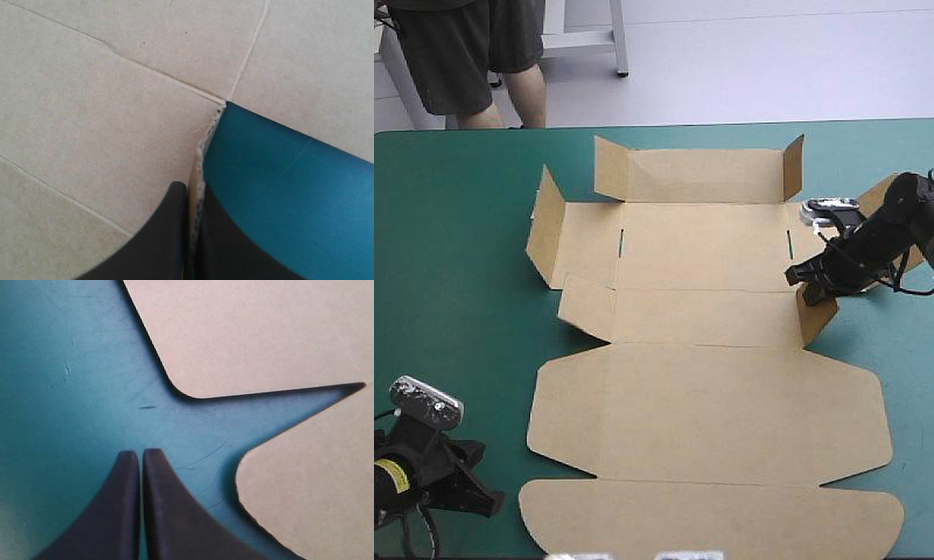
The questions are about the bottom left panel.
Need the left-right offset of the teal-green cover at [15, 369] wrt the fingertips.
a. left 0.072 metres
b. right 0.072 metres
a
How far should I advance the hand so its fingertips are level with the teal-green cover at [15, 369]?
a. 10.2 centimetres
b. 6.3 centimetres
a
